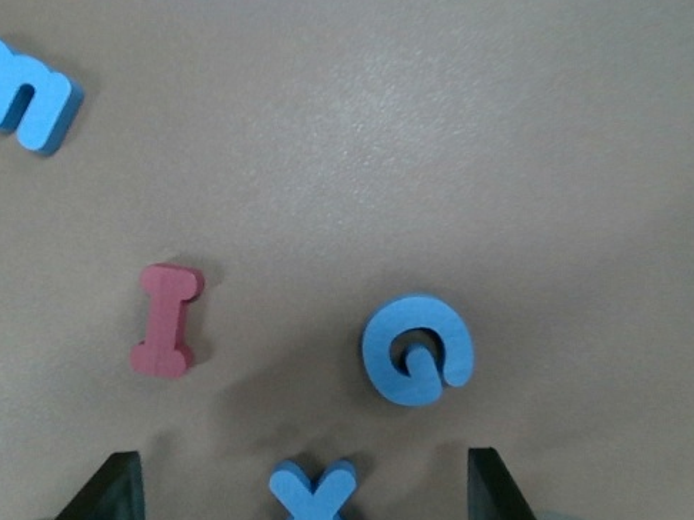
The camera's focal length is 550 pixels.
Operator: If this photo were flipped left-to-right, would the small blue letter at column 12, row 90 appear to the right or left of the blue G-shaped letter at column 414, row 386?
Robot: right
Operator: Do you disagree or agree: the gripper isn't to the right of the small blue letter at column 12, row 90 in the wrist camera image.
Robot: disagree
